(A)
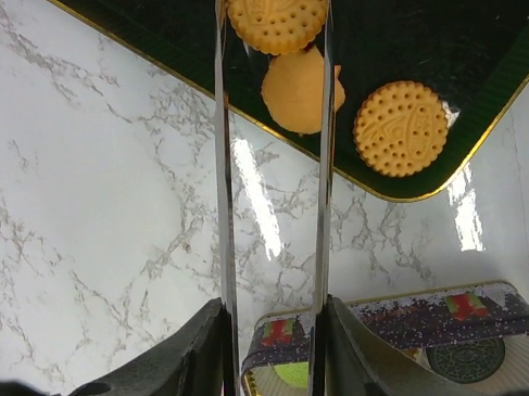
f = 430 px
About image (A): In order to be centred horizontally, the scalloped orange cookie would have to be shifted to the left.
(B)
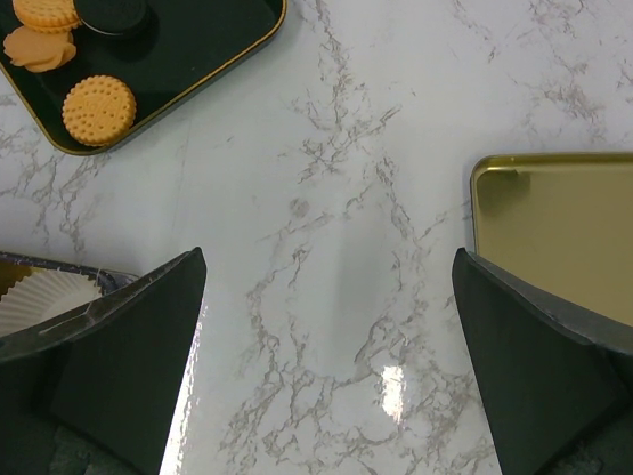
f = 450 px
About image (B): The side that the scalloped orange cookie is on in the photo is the left.
